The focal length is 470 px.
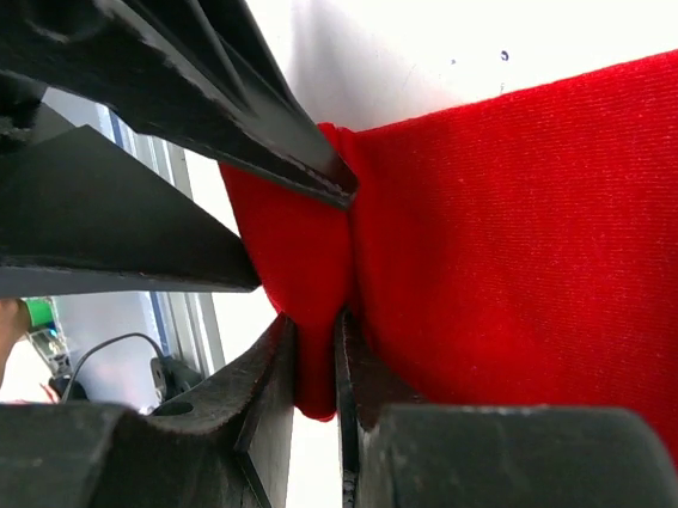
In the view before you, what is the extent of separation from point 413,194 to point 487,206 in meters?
0.021

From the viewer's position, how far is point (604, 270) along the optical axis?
0.309ft

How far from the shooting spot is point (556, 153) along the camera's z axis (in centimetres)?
9.6

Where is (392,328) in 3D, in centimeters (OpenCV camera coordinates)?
(1.5, 2.1, 13.3)

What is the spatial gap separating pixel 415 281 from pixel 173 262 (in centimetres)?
6.4

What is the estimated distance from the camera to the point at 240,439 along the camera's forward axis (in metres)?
0.060

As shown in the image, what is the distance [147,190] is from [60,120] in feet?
0.096

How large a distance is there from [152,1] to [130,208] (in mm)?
52

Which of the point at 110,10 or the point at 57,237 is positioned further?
the point at 57,237

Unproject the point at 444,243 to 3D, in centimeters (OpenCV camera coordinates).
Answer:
(2.7, -0.3, 12.0)

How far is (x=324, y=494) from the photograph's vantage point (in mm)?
207

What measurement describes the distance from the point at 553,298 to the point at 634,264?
0.70 inches

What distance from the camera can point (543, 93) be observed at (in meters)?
0.095

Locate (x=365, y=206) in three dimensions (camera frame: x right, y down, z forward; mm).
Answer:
(7, -13, 133)

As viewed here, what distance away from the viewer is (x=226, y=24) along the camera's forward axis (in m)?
0.111

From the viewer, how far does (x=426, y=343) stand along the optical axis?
12.8cm

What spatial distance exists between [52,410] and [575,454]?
3.7 cm

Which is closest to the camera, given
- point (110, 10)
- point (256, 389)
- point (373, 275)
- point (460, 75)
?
point (110, 10)

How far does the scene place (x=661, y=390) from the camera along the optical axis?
0.091 metres

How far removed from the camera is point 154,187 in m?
0.133

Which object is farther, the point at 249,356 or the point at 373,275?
the point at 373,275

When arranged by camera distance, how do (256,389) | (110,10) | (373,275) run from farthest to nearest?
(373,275), (256,389), (110,10)

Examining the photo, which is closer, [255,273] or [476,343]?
[476,343]
